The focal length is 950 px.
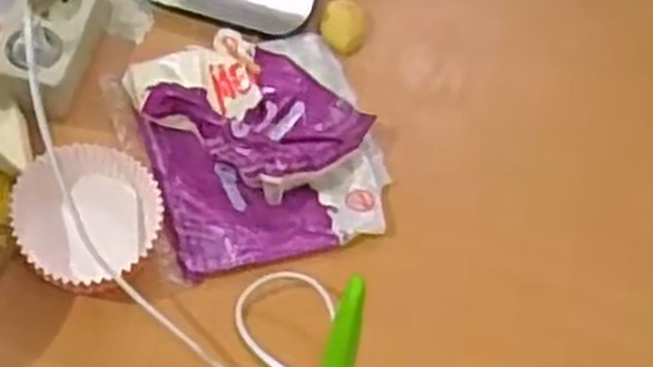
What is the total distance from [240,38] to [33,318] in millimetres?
238

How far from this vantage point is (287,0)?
713 millimetres

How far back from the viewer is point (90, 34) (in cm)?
68.4

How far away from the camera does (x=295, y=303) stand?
59.9 cm

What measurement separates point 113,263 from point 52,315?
50mm

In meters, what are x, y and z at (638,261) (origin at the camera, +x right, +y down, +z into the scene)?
(0.235, 0.059, 0.742)

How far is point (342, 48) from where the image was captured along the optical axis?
0.71 m

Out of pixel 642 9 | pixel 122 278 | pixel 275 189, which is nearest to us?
pixel 122 278

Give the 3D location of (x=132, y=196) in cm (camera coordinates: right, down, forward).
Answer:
(-12.6, 0.8, 60.8)

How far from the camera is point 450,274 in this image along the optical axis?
0.79 m

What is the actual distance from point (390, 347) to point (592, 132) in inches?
9.26

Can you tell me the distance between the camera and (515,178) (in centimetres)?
78.7

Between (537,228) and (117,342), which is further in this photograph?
(537,228)

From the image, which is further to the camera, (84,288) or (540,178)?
(540,178)

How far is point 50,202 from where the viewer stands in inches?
23.00

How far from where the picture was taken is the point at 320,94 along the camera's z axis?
0.64 metres

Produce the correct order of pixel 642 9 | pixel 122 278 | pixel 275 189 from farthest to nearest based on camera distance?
1. pixel 642 9
2. pixel 275 189
3. pixel 122 278

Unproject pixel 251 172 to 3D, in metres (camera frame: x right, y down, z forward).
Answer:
(-0.050, -0.007, 0.625)

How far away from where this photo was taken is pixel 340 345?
0.31 metres

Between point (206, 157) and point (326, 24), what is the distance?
0.15m

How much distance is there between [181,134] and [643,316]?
0.37 meters

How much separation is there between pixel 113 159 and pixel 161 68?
73 millimetres

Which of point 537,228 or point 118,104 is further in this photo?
point 537,228
